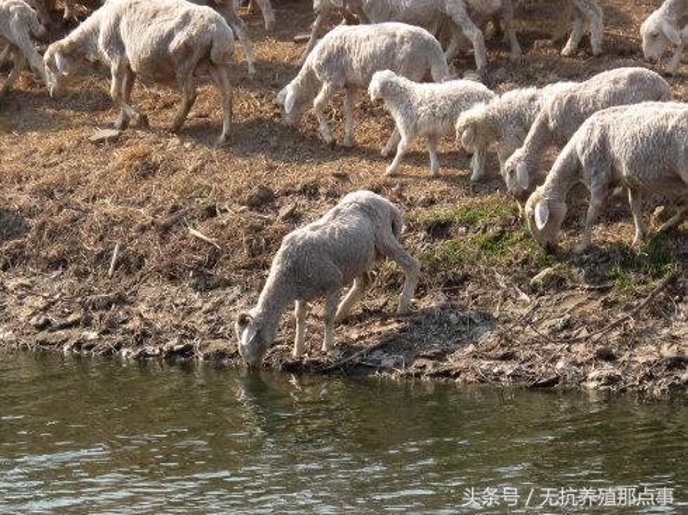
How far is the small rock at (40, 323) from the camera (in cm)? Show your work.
Edges: (30, 322), (51, 322)
Physical size ≈ 23.2 cm
Size in the image = 51 − 30 = 21 px
Focal length ≈ 1750 px
Depth = focal length × physical size ÷ size in the image = 1750 × 23.2 ÷ 21 = 1933.3 cm
